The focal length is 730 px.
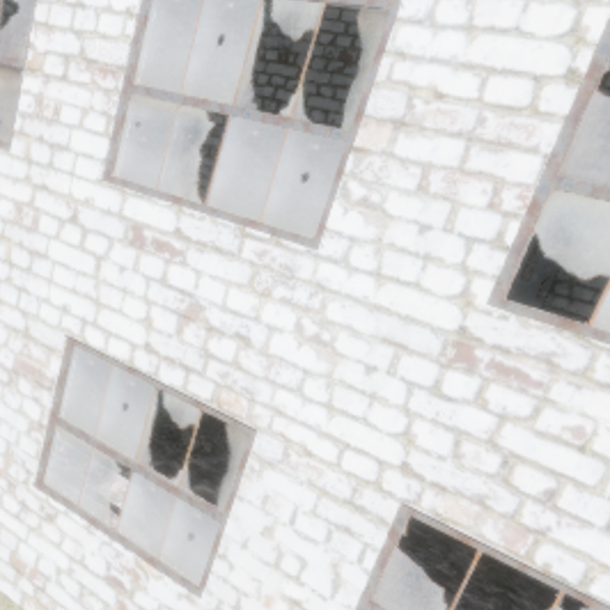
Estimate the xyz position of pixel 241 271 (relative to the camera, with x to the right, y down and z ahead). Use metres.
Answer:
(-0.68, -0.30, 7.63)

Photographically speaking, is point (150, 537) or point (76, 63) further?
point (150, 537)

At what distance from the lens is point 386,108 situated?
703 cm

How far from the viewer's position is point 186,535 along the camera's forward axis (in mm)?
12033

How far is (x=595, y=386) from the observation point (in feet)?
20.3

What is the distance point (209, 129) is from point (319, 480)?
13.5 m

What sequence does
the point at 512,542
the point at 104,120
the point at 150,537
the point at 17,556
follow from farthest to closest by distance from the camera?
the point at 150,537 → the point at 17,556 → the point at 104,120 → the point at 512,542

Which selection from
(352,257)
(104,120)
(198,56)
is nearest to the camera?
(352,257)

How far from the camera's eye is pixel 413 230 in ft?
22.5

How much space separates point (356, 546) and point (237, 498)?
4.49 feet

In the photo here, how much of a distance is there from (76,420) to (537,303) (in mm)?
9510

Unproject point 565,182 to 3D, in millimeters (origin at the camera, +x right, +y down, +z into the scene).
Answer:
(1887, -848, 6411)

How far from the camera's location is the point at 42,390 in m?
8.91

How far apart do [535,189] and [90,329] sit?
486 cm

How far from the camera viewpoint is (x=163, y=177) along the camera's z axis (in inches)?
774

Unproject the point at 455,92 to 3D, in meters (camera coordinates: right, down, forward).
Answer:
(1.12, -1.63, 6.77)

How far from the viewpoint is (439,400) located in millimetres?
6699

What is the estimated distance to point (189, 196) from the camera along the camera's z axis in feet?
63.3

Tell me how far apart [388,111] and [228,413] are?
3.16 m

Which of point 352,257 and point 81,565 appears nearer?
point 352,257

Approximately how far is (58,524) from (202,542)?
3.75 m

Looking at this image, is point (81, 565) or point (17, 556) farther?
point (17, 556)

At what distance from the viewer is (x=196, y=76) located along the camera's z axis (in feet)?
63.2
